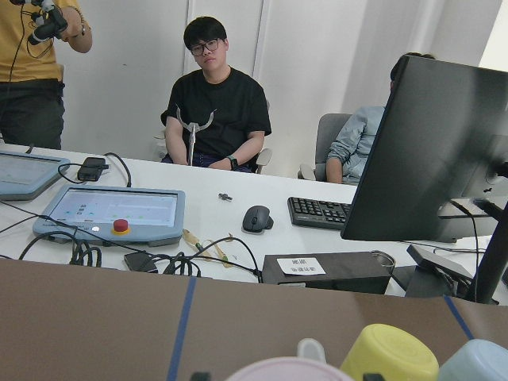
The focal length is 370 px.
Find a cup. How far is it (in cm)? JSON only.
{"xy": [383, 349], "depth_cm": 25.7}
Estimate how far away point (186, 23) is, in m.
2.141
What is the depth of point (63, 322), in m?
0.440
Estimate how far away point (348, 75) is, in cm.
230.5
